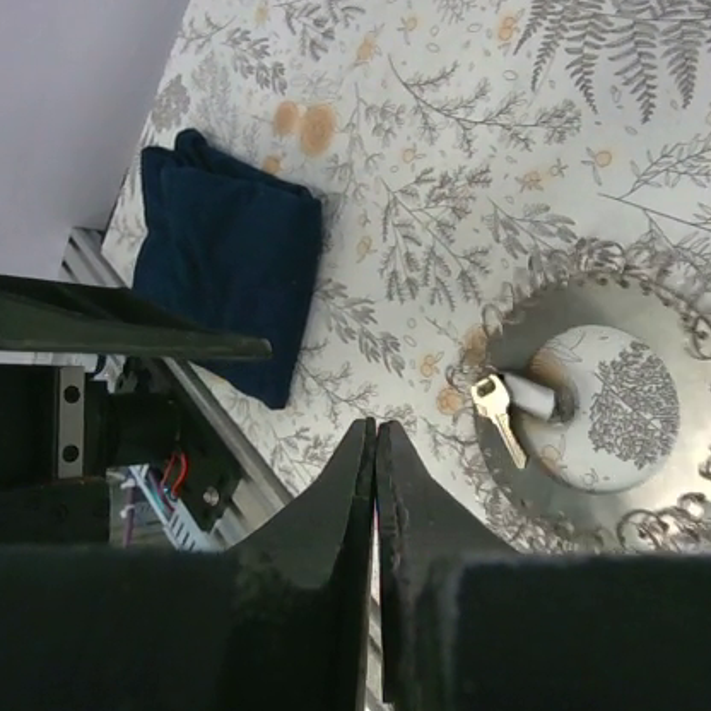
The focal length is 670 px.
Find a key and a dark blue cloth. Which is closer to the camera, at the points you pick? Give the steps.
Key: at (487, 393), depth ≈ 38.1 cm
Dark blue cloth: at (229, 252), depth ≈ 50.4 cm
Comparison: 38.1 < 50.4
Closer: key
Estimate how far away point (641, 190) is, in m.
0.336
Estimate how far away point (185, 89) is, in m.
0.621
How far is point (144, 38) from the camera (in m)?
0.686
